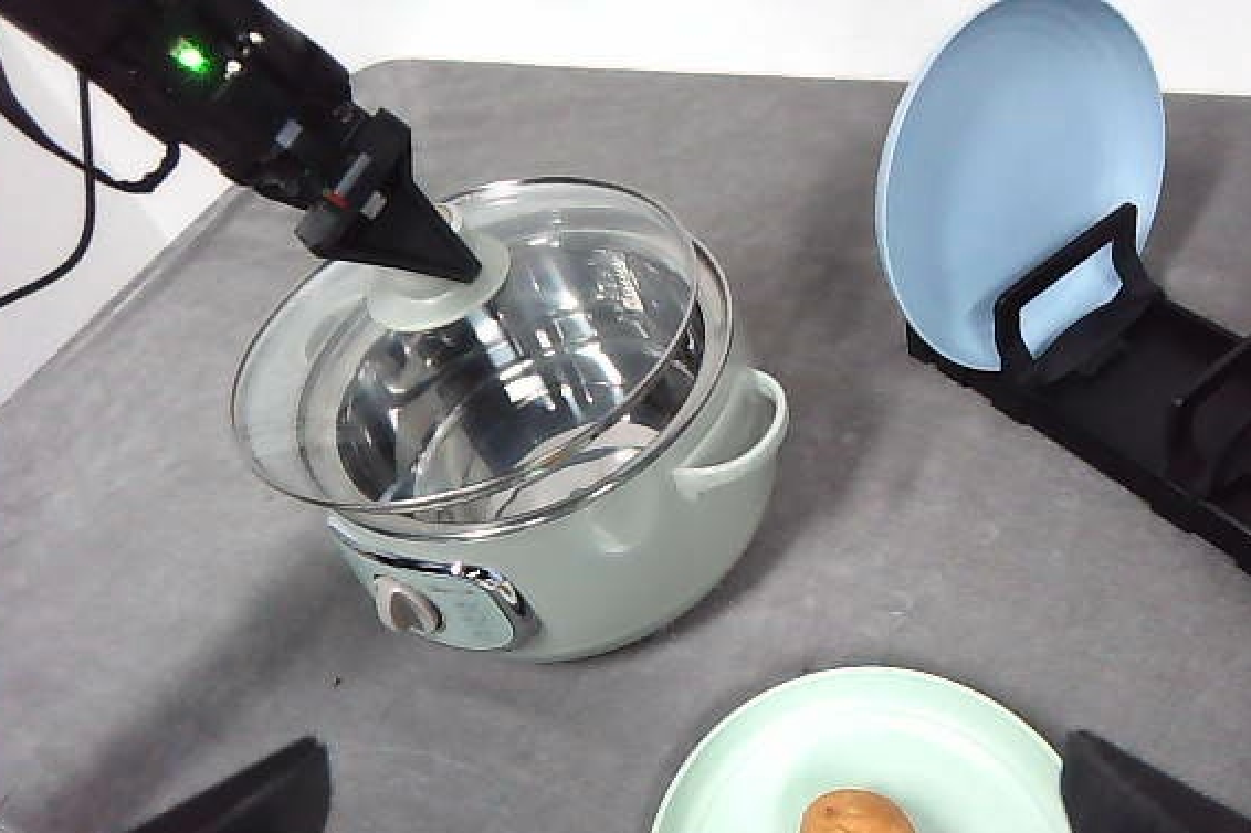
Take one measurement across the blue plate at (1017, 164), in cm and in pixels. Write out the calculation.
Real span ≈ 19.1 cm
Edges: (886, 278), (1145, 54)
Span in pixels = √((1145 - 886)² + (278 - 54)²) = 342 px
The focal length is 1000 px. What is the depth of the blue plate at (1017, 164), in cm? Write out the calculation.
Depth = focal length × real span / span in pixels = 1000 × 19.1 / 342 = 55.8 cm
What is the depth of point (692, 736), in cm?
51.7
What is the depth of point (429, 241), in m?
0.49
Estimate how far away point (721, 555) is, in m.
0.52
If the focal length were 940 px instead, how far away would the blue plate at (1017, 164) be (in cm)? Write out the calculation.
Depth = focal length × real span / span in pixels = 940 × 19.1 / 342 = 52.5 cm
